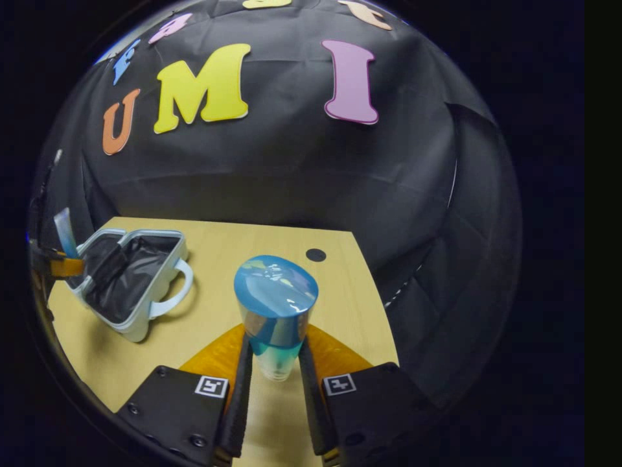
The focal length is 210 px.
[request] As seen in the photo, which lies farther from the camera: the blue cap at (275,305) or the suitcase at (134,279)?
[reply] The suitcase.
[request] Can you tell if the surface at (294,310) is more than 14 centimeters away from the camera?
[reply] No.
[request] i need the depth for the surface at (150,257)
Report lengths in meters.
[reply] Approximately 0.456 meters.
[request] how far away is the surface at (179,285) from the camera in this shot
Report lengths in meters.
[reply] Approximately 0.415 meters.
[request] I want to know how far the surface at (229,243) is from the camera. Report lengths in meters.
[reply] Approximately 0.603 meters.
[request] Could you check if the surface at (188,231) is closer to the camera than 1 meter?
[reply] Yes.
